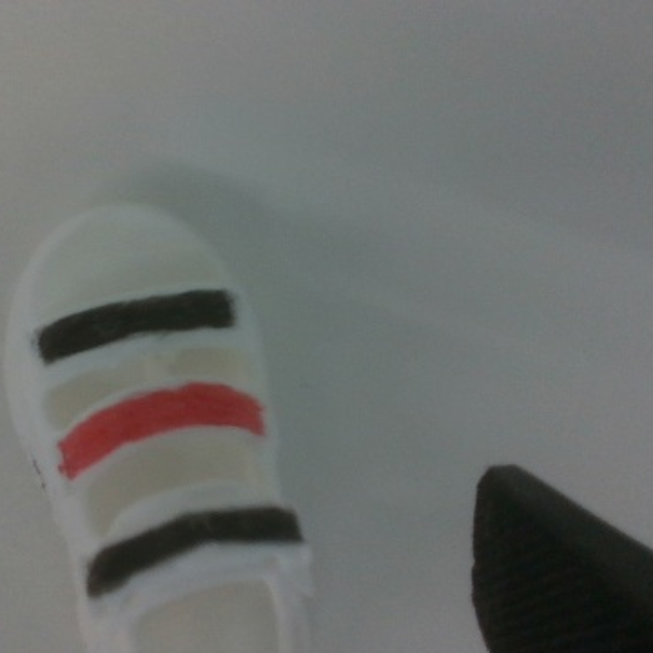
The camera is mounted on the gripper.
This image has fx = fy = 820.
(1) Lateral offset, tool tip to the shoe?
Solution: 14 millimeters to the left
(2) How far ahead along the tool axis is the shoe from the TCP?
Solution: ~38 millimeters
